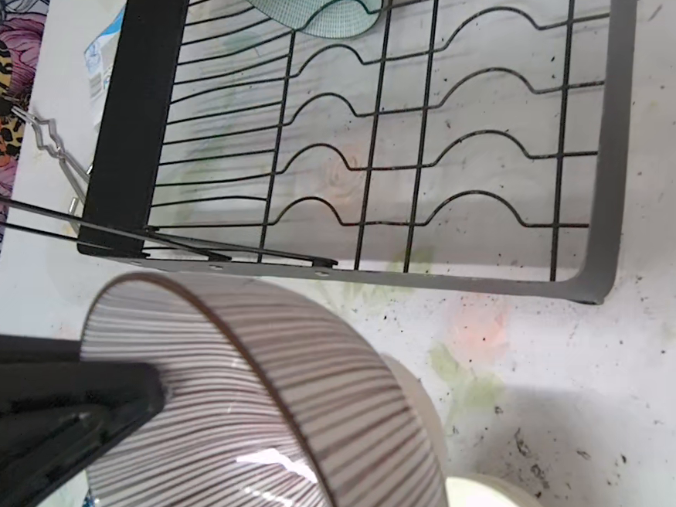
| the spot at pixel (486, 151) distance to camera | 310 millimeters |
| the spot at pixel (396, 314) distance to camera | 333 millimeters |
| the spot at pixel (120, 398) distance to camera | 149 millimeters |
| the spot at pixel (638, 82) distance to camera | 256 millimeters |
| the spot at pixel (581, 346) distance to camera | 252 millimeters |
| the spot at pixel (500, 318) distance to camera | 286 millimeters |
